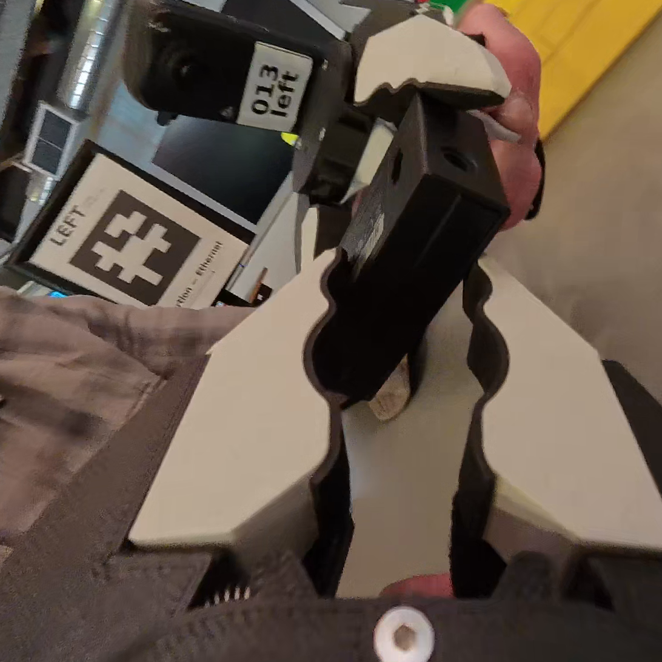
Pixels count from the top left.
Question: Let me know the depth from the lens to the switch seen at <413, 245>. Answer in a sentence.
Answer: The estimated depth of the switch seen at <413, 245> from the camera is 4.6in.

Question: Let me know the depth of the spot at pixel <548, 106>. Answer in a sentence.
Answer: The estimated depth of the spot at pixel <548, 106> from the camera is 16.7in.

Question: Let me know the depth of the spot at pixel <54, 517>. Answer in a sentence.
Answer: The estimated depth of the spot at pixel <54, 517> from the camera is 2.9in.

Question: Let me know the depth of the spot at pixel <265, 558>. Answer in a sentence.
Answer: The estimated depth of the spot at pixel <265, 558> from the camera is 2.6in.

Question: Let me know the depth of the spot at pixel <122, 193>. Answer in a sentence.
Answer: The estimated depth of the spot at pixel <122, 193> from the camera is 35.0in.

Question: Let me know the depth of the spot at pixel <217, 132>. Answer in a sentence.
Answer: The estimated depth of the spot at pixel <217, 132> from the camera is 145.6in.

